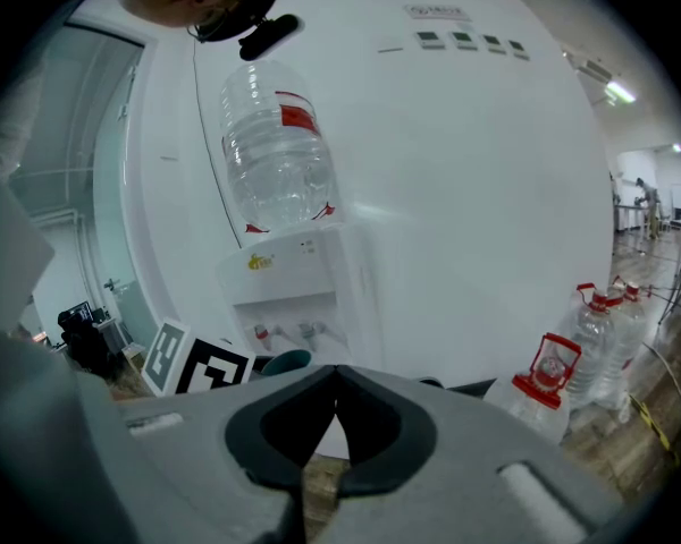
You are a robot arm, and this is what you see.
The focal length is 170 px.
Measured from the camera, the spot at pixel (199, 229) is 0.633 m away.
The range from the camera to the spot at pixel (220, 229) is 0.608 m.
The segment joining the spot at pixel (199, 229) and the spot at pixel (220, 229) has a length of 0.151 m.
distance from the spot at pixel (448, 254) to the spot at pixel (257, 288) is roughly 0.524 m
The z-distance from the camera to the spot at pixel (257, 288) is 0.304 m.
